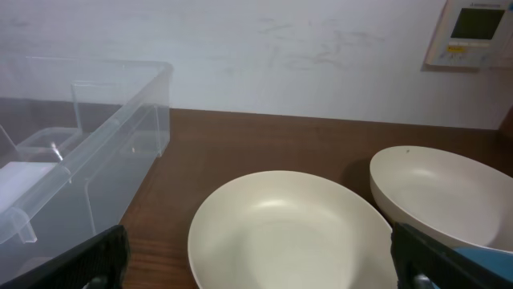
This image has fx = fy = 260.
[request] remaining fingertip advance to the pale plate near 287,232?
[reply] Roughly 16.9 cm.
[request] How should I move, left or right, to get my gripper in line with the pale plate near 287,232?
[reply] Right!
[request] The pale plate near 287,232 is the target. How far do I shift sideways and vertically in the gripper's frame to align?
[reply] Right 3.9 cm and down 15.6 cm.
